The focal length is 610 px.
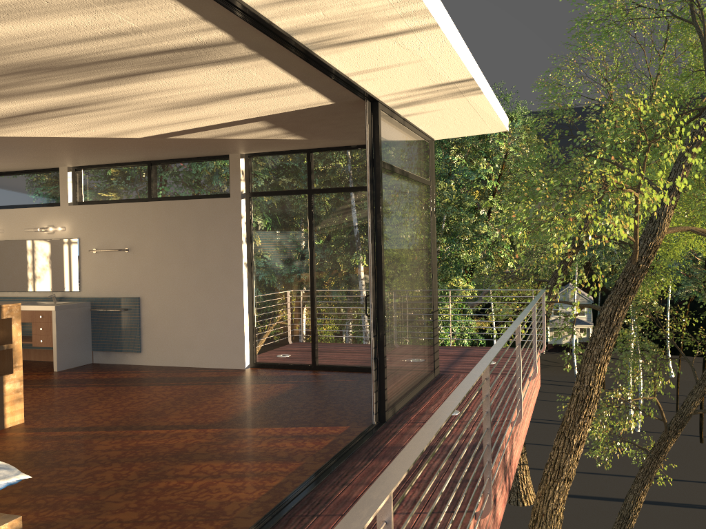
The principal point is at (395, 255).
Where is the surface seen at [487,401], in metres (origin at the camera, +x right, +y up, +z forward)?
(0.46, -0.73, 3.07)

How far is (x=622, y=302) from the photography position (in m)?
8.65

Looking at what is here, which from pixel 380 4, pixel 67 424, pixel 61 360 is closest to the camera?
pixel 380 4

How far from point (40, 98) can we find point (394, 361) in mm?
3068

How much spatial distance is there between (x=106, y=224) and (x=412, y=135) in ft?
13.9

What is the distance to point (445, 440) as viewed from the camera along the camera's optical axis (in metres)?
4.23

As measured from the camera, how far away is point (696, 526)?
24267mm

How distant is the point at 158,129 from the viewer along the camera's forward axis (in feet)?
14.8

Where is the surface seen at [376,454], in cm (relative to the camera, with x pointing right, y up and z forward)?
(-12, -130, 396)

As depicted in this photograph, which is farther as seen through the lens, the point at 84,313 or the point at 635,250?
the point at 635,250

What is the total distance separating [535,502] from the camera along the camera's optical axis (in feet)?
27.6

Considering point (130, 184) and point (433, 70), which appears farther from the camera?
point (130, 184)

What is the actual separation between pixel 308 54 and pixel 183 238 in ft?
14.0

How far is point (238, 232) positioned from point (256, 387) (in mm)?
1878

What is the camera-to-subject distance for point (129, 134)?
177 inches

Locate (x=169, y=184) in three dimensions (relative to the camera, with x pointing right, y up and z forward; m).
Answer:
(-2.73, 0.85, 7.34)

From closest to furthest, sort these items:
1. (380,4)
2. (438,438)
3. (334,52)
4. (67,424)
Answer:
(380,4), (334,52), (438,438), (67,424)

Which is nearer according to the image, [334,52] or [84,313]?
[334,52]

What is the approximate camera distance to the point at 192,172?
23.8 ft

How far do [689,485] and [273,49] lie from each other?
32.2 meters

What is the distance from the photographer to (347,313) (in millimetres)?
6722

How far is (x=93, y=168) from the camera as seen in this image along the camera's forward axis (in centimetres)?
766

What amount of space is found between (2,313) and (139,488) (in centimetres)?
223
